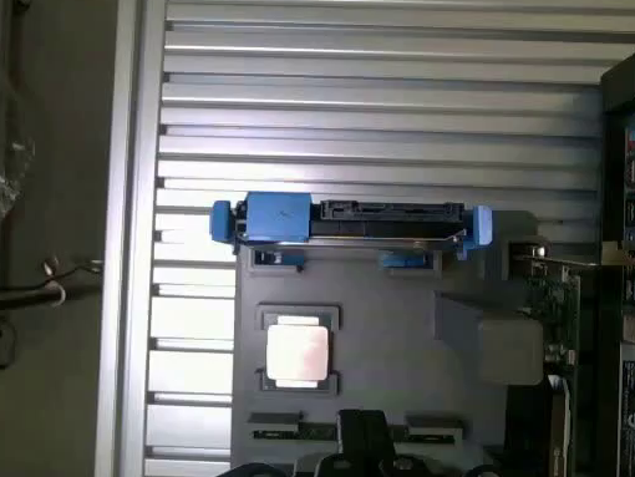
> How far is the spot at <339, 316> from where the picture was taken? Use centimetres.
34.5 cm.
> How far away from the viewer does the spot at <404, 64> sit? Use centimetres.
36.2 cm.
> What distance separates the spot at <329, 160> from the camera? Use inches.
14.3 in.
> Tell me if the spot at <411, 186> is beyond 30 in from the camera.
No.
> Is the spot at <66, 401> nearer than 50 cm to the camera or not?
No.
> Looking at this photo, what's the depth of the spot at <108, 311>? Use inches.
14.2 in.
